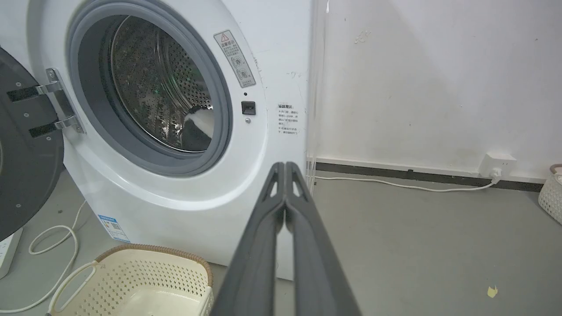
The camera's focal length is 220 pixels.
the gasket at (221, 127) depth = 0.373 m.
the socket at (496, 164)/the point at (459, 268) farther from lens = The socket at (496, 164).
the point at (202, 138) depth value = 0.614 m.
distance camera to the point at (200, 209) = 0.477 m.
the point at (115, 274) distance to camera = 0.506 m.
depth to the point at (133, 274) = 0.535 m.
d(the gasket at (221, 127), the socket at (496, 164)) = 0.984 m.
